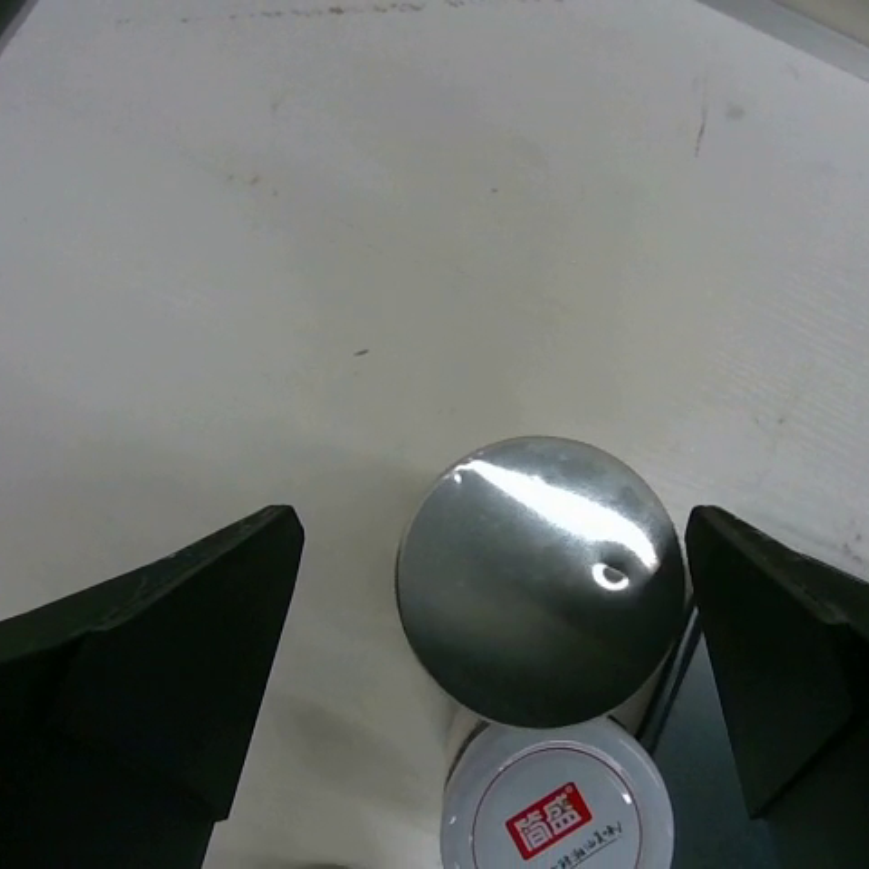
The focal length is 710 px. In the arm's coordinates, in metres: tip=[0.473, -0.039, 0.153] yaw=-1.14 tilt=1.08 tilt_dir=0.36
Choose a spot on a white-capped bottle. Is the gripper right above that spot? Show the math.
White-capped bottle: at (560, 819)
Spot straight below the gripper: (490, 523)
Offset right in the picture ~ 0.021 m
Offset up in the picture ~ -0.072 m
Picture right, in the arm's axes = (cos(yaw), sin(yaw)) = (cos(-1.14), sin(-1.14)) = (0.418, -0.909)
Picture up, in the arm's axes = (-sin(yaw), cos(yaw)) = (0.909, 0.418)
Move = offset right * picture right + offset up * picture up = 0.021 * (0.418, -0.909) + (-0.072) * (0.909, 0.418) = (-0.057, -0.049) m
New position = tip + move = (0.473, -0.039) + (-0.057, -0.049) = (0.416, -0.088) m
Distance to move = sqrt((-0.057)**2 + (-0.049)**2) = 0.075 m
Lined up (within 0.02 m)? 0.075 >= 0.02, so no
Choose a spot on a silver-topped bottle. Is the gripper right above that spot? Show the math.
Silver-topped bottle: at (542, 580)
Spot straight below the gripper: (490, 523)
Offset right in the picture ~ 0.008 m
Offset up in the picture ~ -0.013 m
Picture right, in the arm's axes = (cos(yaw), sin(yaw)) = (cos(-1.14), sin(-1.14)) = (0.418, -0.909)
Picture up, in the arm's axes = (-sin(yaw), cos(yaw)) = (0.909, 0.418)
Move = offset right * picture right + offset up * picture up = 0.008 * (0.418, -0.909) + (-0.013) * (0.909, 0.418) = (-0.008, -0.013) m
New position = tip + move = (0.473, -0.039) + (-0.008, -0.013) = (0.465, -0.052) m
Distance to move = sqrt((-0.008)**2 + (-0.013)**2) = 0.015 m
Lined up (within 0.02 m)? 0.015 < 0.02, so yes
